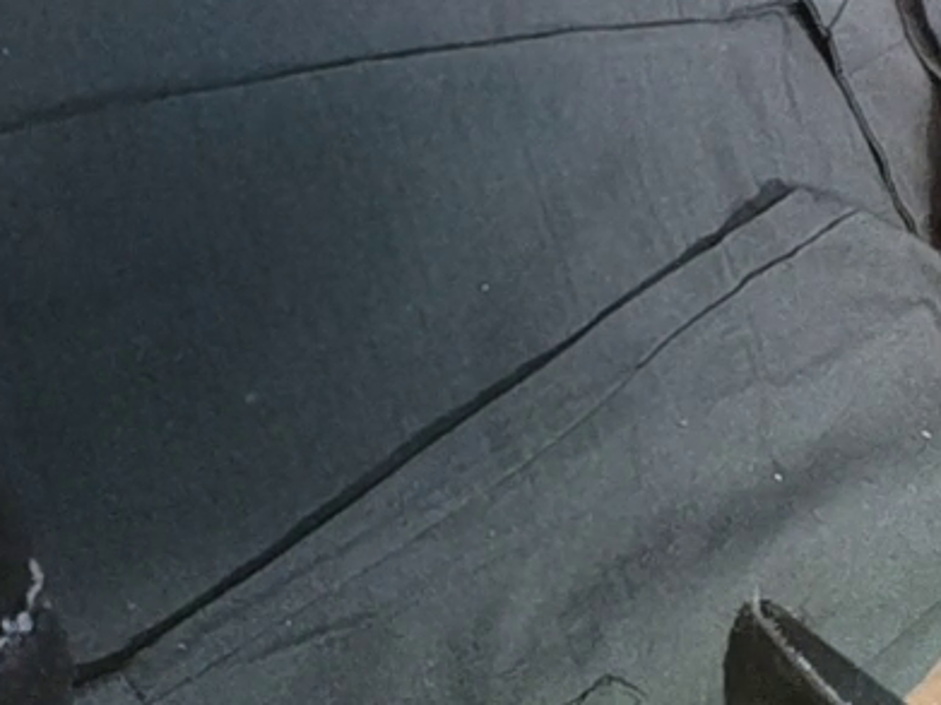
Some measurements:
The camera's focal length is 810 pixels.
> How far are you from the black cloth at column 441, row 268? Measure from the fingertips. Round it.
Approximately 0.13 m.
